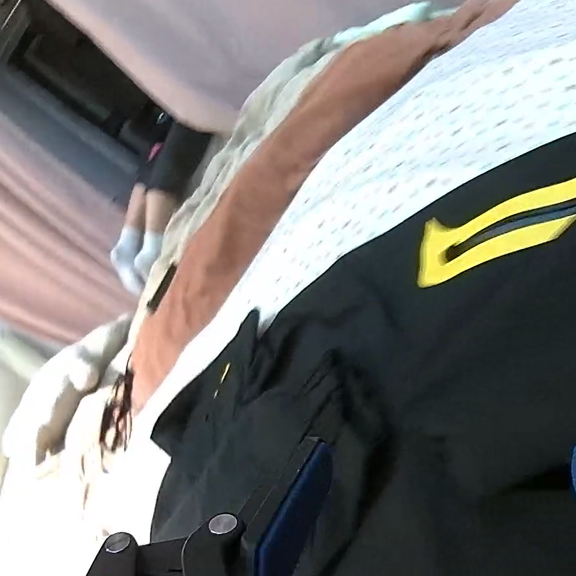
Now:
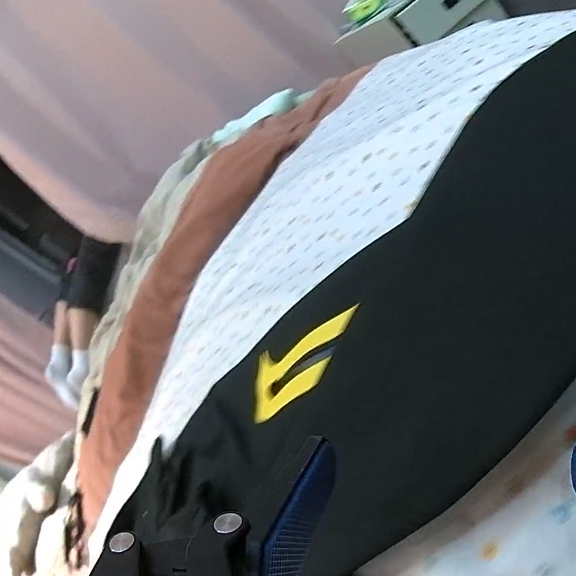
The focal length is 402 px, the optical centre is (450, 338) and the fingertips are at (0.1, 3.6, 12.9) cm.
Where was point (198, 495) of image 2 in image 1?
[324, 363]
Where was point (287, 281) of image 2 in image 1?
[456, 158]
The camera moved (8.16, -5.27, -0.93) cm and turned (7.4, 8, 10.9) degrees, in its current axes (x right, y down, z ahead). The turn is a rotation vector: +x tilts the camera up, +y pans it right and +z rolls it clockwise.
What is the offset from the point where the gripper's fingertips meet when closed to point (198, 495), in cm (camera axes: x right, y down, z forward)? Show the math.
Match in image 1: (324, 363)
Lens distortion: too large to triangulate
Estimated depth ≈ 24.6 cm
Right of the camera ≈ -19.2 cm
Down from the camera ≈ 12.0 cm
Offset = (right, down, depth) − fingertips = (-19.2, 12.0, 24.6) − (0.1, 3.6, 12.9) = (-19.3, 8.4, 11.7) cm
Between the fingers? no
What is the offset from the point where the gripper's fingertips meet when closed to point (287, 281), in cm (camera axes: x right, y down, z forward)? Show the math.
Match in image 1: (456, 158)
Lens distortion: too large to triangulate
Estimated depth ≈ 33.7 cm
Right of the camera ≈ -14.6 cm
Down from the camera ≈ -5.2 cm
Offset = (right, down, depth) − fingertips = (-14.6, -5.2, 33.7) − (0.1, 3.6, 12.9) = (-14.7, -8.8, 20.8) cm
Between the fingers? no
